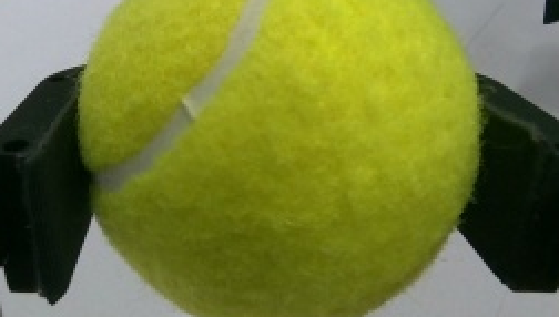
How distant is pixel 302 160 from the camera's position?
2.50 inches

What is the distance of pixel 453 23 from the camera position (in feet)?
1.388

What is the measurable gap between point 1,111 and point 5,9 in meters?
0.100

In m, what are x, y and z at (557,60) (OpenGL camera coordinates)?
(0.229, 0.081, -0.418)

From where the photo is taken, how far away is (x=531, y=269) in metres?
0.088

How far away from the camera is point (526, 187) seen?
8.3 centimetres

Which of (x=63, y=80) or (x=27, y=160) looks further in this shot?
(x=63, y=80)

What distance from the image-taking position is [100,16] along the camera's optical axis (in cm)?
33.1

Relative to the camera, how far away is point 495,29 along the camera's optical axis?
1.410ft

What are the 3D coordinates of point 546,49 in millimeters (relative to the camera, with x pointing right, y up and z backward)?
(224, 92, -425)

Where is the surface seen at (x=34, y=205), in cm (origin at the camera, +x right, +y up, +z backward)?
(-3.8, -0.7, -7.2)

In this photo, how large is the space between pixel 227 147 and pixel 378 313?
0.643 ft

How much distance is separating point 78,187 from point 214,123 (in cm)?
3.8

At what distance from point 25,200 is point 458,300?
0.230 meters

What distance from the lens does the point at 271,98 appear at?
63 millimetres

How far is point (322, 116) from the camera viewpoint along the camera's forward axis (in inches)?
2.48

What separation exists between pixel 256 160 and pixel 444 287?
21.9cm

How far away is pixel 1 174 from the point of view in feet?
0.229

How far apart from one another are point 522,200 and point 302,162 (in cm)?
4.3
